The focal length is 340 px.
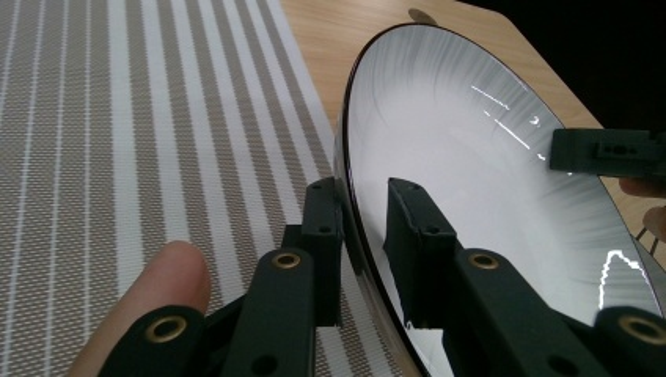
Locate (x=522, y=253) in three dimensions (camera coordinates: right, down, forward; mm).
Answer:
(100, 34, 179)

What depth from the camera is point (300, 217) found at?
0.218 meters

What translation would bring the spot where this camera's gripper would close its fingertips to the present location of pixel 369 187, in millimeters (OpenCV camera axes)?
(4, -8, 17)

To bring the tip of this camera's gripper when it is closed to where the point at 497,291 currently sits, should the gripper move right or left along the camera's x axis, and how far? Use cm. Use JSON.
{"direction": "right", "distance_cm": 2.0}

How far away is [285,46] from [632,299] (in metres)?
0.303

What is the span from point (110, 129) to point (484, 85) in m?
0.215

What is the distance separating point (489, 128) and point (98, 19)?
0.273 meters

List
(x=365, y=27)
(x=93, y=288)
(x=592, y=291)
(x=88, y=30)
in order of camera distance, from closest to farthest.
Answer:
(x=93, y=288) → (x=592, y=291) → (x=88, y=30) → (x=365, y=27)

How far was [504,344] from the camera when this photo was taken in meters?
0.051

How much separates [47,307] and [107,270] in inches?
0.97

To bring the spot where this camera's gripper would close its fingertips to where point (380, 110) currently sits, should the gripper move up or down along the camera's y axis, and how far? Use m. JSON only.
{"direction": "up", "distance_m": 0.042}

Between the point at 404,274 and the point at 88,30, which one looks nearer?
the point at 404,274

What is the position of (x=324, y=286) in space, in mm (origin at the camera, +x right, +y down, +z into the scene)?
(-2, 23, 79)

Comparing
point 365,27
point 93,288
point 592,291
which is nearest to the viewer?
point 93,288

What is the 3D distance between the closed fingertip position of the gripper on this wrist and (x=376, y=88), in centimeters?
6.1

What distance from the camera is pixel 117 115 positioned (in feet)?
0.673

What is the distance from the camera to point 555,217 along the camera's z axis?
0.619ft

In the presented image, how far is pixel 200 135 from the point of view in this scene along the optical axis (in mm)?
221

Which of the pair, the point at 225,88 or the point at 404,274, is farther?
the point at 225,88

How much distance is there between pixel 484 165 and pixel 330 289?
0.459 ft

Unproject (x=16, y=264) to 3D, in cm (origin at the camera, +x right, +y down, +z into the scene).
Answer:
(-13.8, 3.3, 14.8)

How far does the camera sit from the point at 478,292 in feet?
0.200

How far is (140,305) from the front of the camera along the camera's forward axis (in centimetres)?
7.2

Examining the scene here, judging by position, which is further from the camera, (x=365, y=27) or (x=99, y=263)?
(x=365, y=27)

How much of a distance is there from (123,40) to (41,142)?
10.0 centimetres

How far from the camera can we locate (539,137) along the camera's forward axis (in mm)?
192

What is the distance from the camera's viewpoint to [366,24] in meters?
0.399
